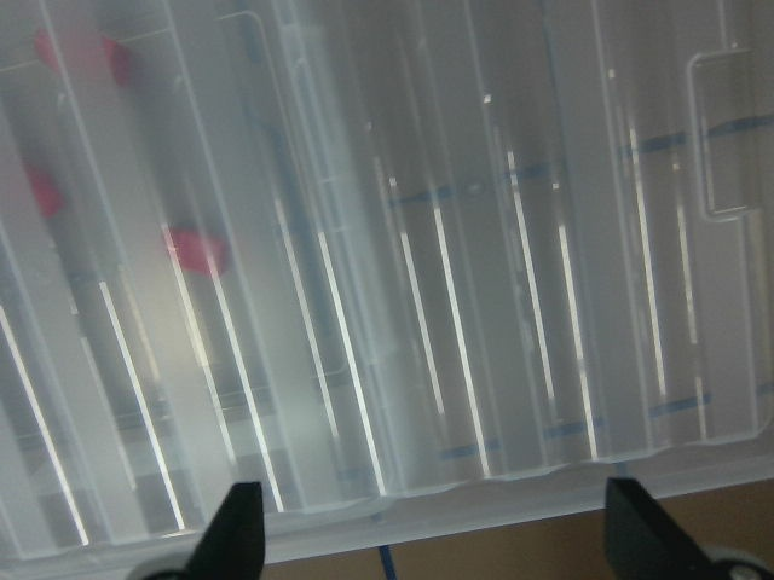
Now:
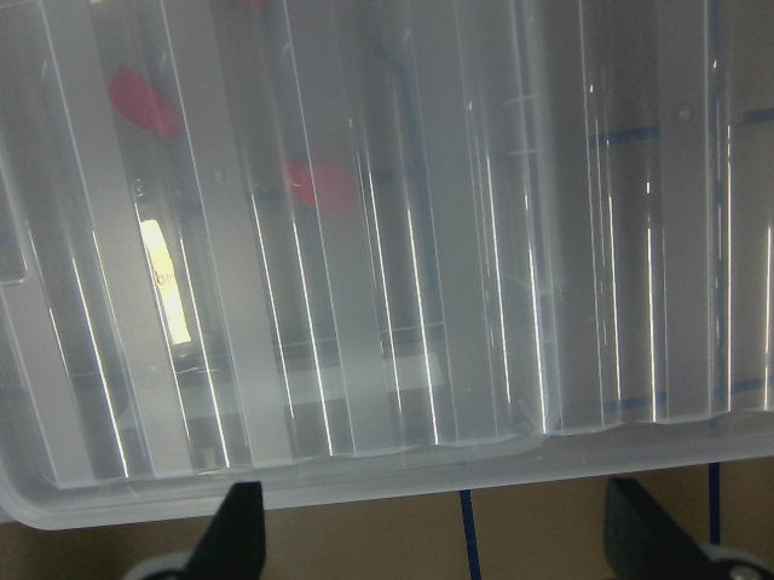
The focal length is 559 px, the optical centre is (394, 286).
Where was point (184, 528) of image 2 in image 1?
out of view
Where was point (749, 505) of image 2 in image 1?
hidden
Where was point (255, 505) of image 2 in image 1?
on the gripper
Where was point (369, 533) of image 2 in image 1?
out of view
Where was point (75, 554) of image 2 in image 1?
out of view
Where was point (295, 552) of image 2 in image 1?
out of view
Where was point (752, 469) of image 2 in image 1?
hidden
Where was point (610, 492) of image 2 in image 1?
on the gripper
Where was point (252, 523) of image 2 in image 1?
on the gripper
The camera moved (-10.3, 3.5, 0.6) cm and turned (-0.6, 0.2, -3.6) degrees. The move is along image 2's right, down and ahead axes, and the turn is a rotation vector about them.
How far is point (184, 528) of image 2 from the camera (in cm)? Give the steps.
Match in image 1: out of view, so can't triangulate
Estimated depth: about 53.9 cm
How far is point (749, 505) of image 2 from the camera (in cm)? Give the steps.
Match in image 1: hidden, so can't triangulate
Estimated depth: about 53.9 cm
